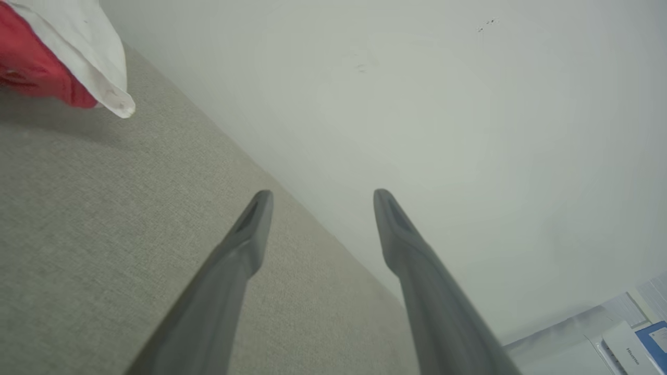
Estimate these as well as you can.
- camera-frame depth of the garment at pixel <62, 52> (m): 0.155
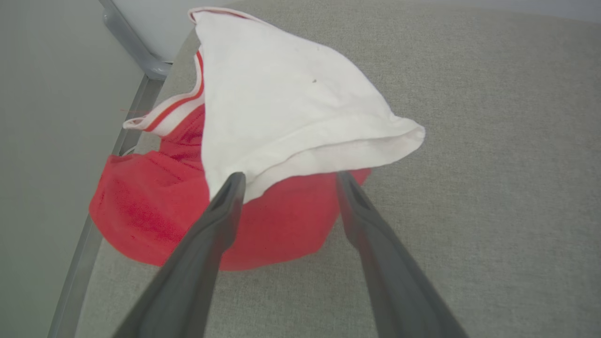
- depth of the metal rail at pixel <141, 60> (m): 0.600
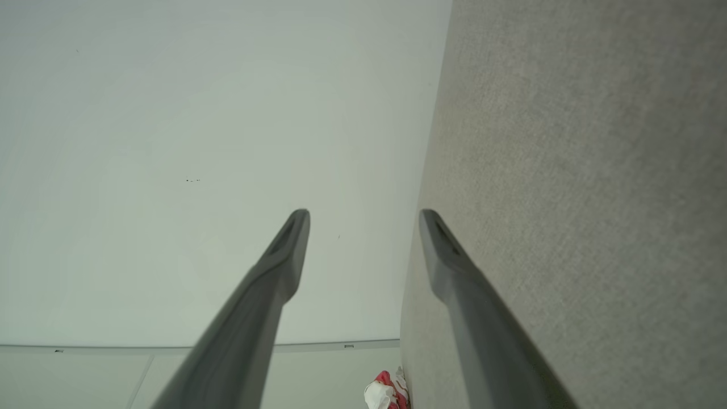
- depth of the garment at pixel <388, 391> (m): 0.526
